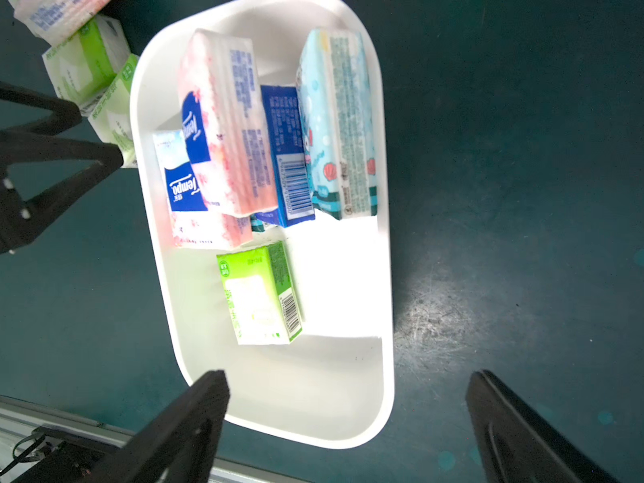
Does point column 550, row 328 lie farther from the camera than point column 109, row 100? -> no
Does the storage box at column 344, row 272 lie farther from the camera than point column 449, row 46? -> yes
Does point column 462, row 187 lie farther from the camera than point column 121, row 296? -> no
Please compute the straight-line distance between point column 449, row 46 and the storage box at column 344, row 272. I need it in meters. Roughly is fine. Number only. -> 0.16
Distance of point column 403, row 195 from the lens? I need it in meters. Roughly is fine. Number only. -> 0.19
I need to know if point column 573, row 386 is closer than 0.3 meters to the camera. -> yes
